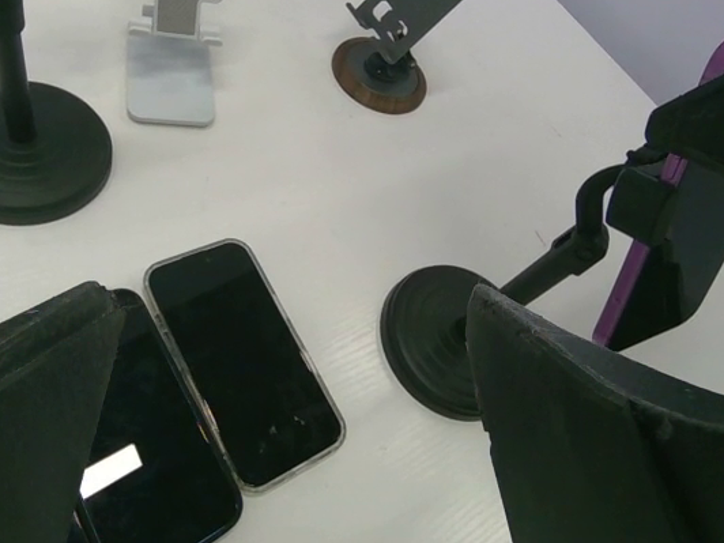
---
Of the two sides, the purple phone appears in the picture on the right.
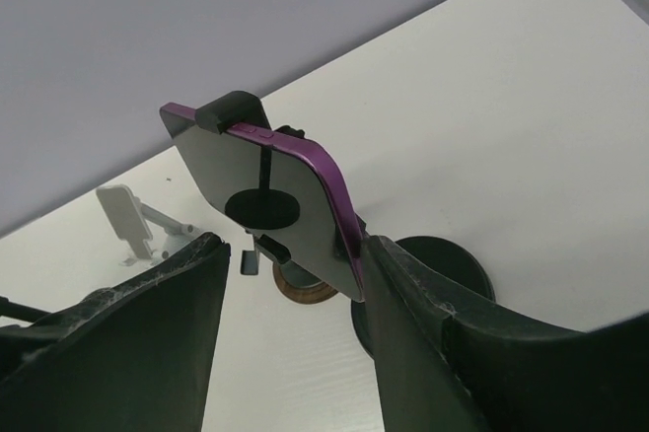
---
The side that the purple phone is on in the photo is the left.
